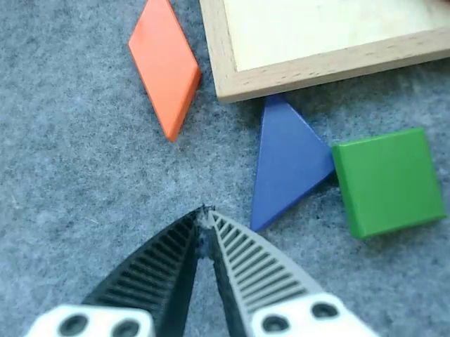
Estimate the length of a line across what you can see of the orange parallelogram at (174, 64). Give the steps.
True span ≈ 2.6 cm
Edge pixels: (141, 78), (194, 56)
Apparent span = √((194 − 141)² + (78 − 56)²) = 57 px
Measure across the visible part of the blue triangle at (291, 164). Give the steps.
True span ≈ 2.9 cm
Edge pixels: (257, 161), (333, 169)
Apparent span = √((333 − 257)² + (169 − 161)²) = 76 px
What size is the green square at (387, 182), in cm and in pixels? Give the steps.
True span ≈ 3.4 cm
Edge pixels: (341, 193), (435, 171)
Apparent span = √((435 − 341)² + (193 − 171)²) = 97 px
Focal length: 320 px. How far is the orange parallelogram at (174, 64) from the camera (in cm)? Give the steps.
Depth = focal length × true span / apparent span = 320 × 2.6 / 57 = 14.6 cm
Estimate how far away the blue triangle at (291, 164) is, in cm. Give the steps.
Depth = focal length × true span / apparent span = 320 × 2.9 / 76 = 12.2 cm
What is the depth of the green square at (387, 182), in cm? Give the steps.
Depth = focal length × true span / apparent span = 320 × 3.4 / 97 = 11.2 cm
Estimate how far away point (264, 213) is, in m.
0.12
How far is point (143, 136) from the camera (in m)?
0.15
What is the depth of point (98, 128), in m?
0.15
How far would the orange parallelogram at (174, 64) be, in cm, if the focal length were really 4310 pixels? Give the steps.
Depth = focal length × true span / apparent span = 4310 × 2.6 / 57 = 196.6 cm
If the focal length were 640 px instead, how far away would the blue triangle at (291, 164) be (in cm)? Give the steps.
Depth = focal length × true span / apparent span = 640 × 2.9 / 76 = 24.4 cm
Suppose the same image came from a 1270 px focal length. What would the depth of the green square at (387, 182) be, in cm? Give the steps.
Depth = focal length × true span / apparent span = 1270 × 3.4 / 97 = 44.5 cm
